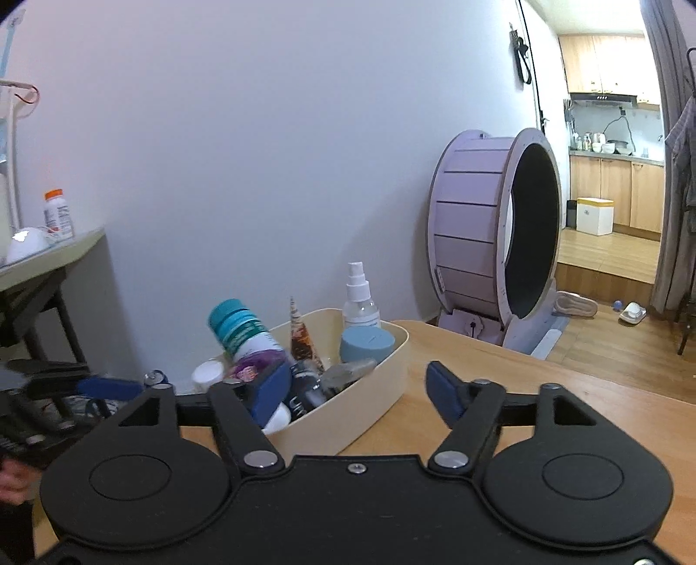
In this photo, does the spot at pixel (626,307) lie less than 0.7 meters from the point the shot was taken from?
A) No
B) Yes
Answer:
A)
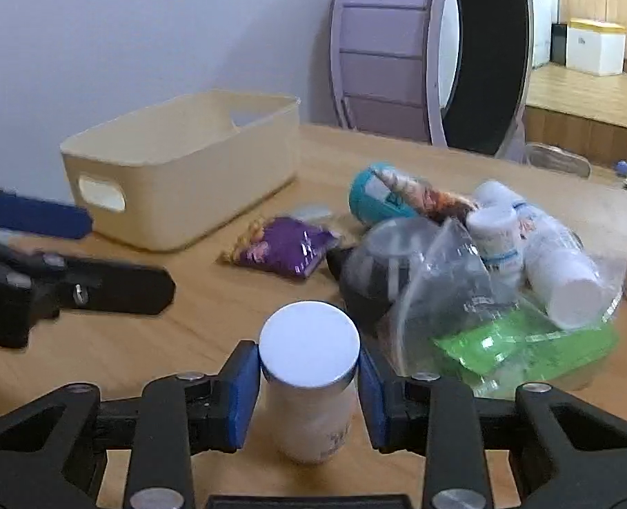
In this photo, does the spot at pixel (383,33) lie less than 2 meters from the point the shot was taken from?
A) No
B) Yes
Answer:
B)
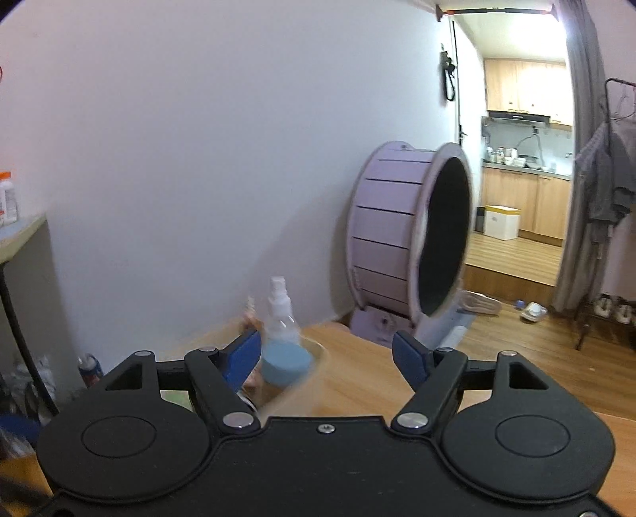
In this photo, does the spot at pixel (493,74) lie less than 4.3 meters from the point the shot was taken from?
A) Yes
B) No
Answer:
A)
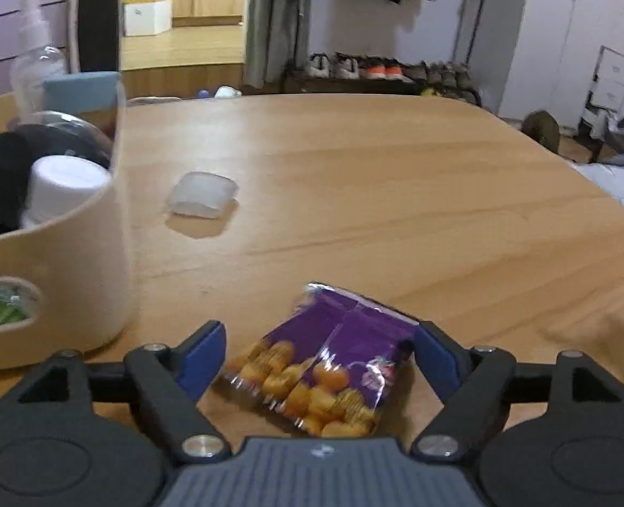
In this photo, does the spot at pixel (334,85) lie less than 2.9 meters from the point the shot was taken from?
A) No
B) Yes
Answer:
B)
